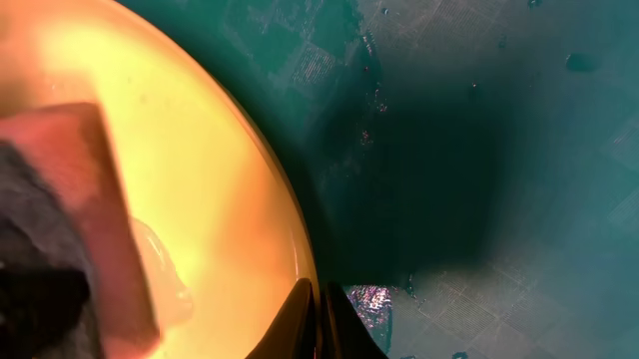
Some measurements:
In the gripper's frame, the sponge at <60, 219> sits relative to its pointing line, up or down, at 0.3 inches up.
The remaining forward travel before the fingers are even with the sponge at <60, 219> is 1.1 inches.
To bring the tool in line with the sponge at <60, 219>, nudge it left.
